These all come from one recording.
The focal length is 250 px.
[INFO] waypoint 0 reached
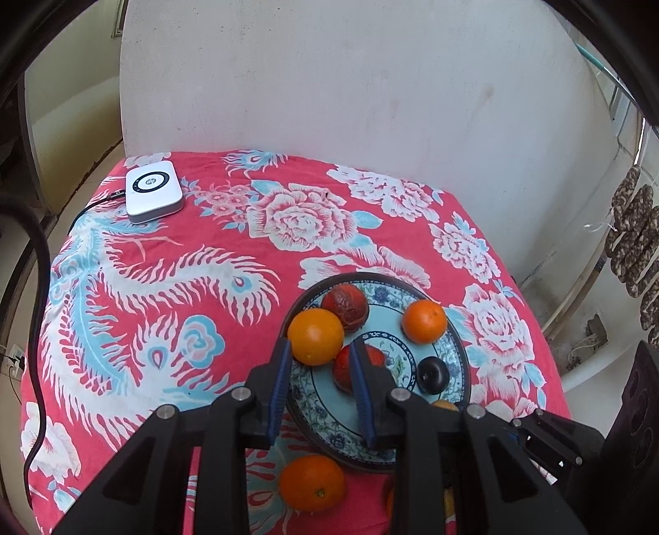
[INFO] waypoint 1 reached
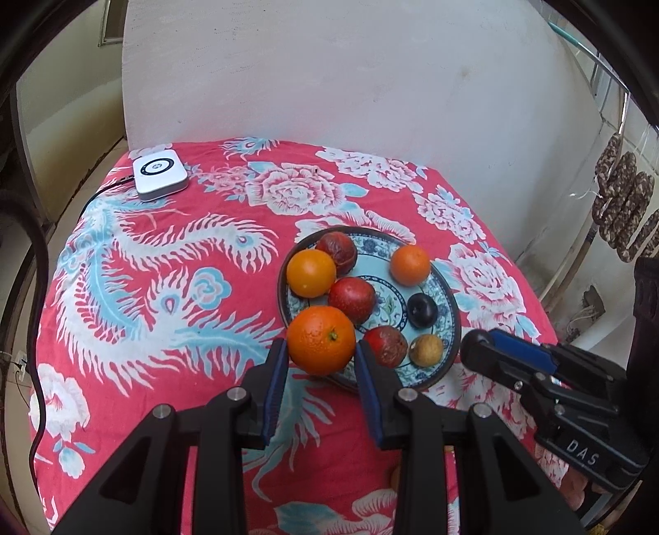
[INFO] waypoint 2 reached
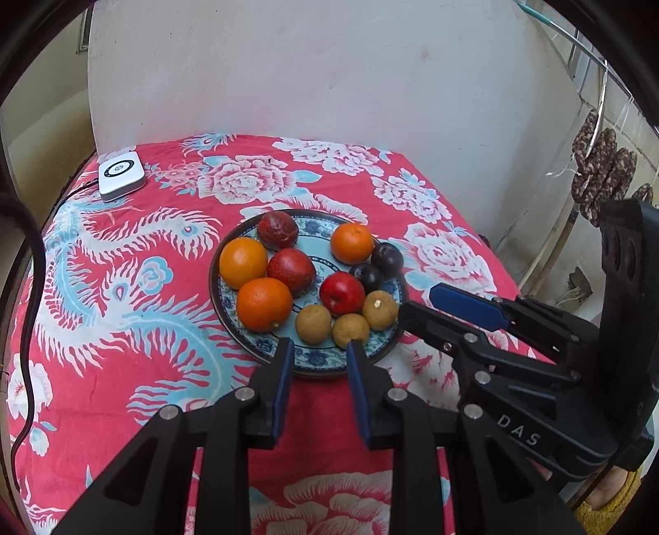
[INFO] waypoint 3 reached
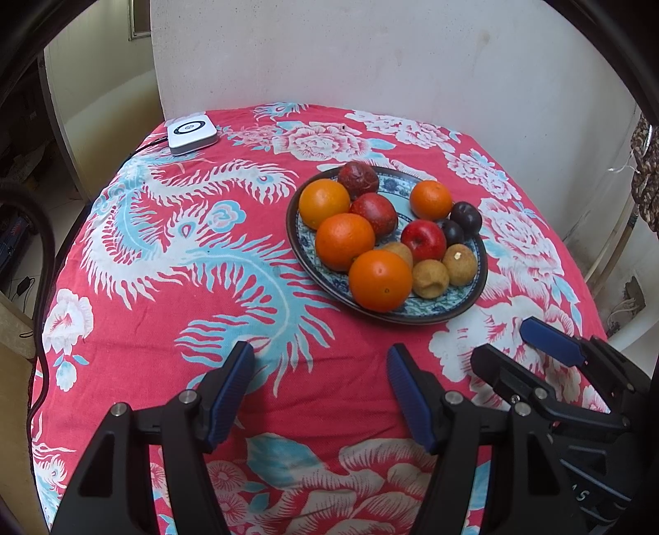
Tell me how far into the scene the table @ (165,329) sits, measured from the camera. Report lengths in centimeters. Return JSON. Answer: {"result_cm": 12.4}
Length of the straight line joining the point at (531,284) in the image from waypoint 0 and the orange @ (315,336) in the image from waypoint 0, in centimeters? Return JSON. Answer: {"result_cm": 116.0}
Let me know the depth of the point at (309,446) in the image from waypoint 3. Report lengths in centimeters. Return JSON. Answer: {"result_cm": 10.0}
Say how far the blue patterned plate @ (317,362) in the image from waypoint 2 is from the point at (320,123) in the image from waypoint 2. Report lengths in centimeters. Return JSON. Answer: {"result_cm": 37.1}
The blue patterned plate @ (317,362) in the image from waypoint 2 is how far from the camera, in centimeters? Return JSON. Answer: {"result_cm": 14.8}
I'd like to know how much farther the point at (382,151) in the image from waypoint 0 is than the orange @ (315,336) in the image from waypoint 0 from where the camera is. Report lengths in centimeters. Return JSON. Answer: {"result_cm": 20.1}
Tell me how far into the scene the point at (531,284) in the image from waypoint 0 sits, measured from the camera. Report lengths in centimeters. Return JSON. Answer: {"result_cm": 81.7}
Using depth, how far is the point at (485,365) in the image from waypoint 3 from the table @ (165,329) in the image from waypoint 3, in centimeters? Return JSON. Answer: {"result_cm": 17.7}
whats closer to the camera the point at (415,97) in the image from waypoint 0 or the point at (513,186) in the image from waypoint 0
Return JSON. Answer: {"result": "point at (415,97) in the image from waypoint 0"}
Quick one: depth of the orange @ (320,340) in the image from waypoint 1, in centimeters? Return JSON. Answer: {"result_cm": 10.8}
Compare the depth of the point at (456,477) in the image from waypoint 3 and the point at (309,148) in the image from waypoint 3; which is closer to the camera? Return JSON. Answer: {"result": "point at (456,477) in the image from waypoint 3"}
